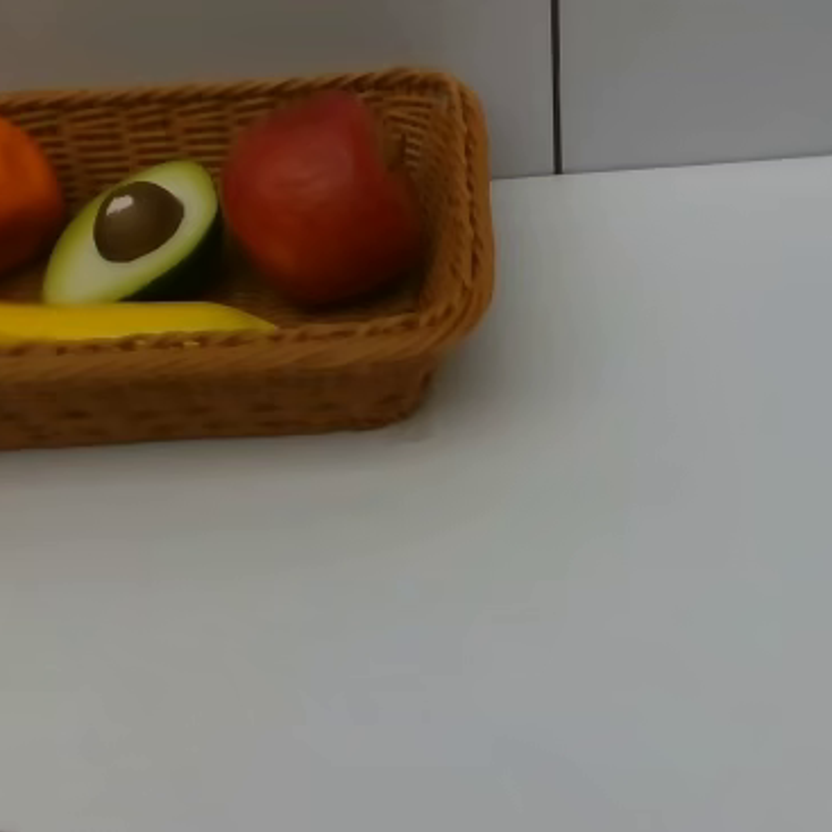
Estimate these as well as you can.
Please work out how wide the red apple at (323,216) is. about 2.8 inches
